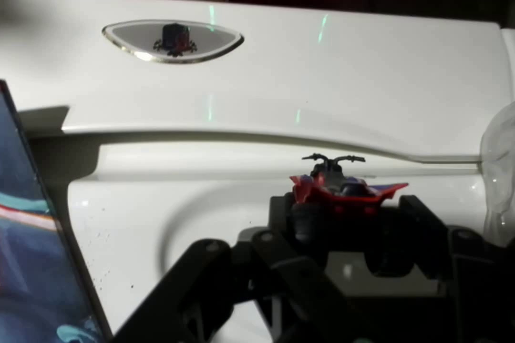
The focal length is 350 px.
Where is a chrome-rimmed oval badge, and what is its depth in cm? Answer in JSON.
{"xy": [202, 44], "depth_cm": 24.7}
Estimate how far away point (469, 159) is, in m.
0.26
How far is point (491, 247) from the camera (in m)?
0.12
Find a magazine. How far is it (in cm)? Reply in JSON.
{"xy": [16, 162], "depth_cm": 19.0}
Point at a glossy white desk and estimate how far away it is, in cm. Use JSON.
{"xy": [378, 85], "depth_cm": 26.0}
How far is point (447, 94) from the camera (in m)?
0.27
